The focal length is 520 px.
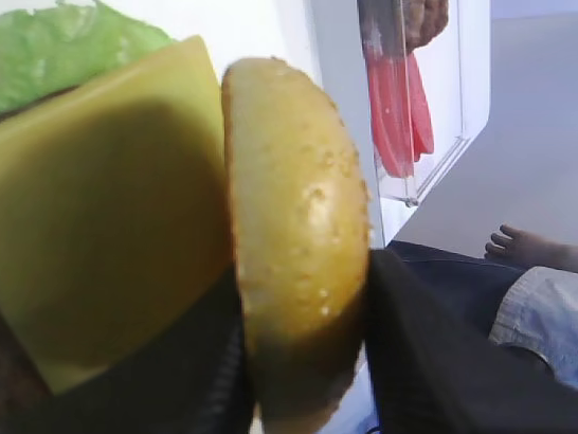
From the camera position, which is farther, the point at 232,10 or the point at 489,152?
the point at 489,152

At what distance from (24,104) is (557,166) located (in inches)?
63.37

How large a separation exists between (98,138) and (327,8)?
7.48 inches

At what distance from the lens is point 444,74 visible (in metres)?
0.38

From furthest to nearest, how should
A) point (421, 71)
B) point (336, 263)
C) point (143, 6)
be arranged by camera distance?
1. point (421, 71)
2. point (143, 6)
3. point (336, 263)

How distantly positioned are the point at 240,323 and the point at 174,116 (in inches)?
2.88

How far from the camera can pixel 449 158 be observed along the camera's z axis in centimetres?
37.4

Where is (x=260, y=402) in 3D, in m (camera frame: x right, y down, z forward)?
(-0.005, 0.036, 0.103)

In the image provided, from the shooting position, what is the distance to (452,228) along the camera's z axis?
1800 mm

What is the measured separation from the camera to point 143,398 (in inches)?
2.44

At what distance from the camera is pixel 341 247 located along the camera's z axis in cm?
9.5

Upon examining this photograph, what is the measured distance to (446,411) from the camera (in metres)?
0.06

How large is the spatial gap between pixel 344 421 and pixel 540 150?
125.0 cm

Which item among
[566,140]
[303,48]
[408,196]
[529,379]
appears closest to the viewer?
[529,379]

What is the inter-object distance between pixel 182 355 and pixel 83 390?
14 millimetres

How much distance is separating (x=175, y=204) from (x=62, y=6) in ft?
0.20

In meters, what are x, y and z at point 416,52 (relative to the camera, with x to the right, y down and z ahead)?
(0.094, -0.122, 0.375)

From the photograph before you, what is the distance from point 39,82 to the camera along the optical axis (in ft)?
0.44

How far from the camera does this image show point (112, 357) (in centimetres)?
13.3

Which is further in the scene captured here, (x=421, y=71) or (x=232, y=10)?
(x=421, y=71)

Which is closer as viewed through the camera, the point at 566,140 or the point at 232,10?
the point at 232,10

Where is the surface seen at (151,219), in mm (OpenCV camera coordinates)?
(-36, 1, 139)

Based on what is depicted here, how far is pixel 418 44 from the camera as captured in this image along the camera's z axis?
0.29 m
